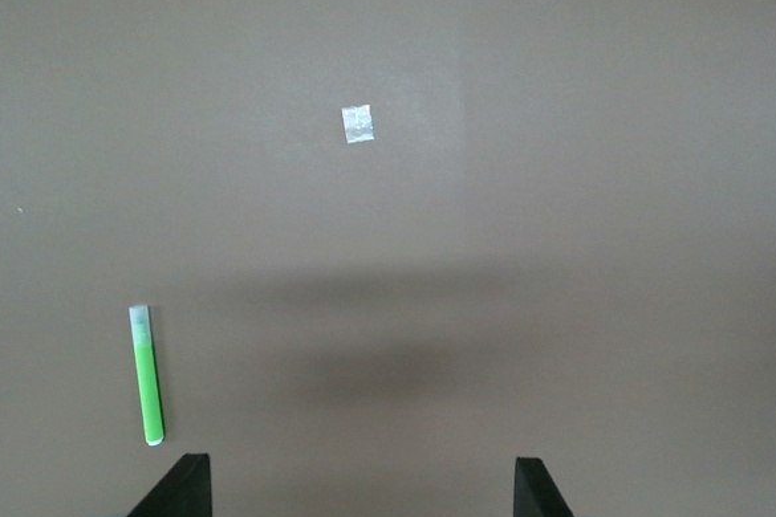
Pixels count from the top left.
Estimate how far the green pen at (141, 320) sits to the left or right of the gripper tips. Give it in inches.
left: 8.7
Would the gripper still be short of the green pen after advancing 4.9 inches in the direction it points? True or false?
True.
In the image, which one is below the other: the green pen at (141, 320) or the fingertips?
The fingertips.
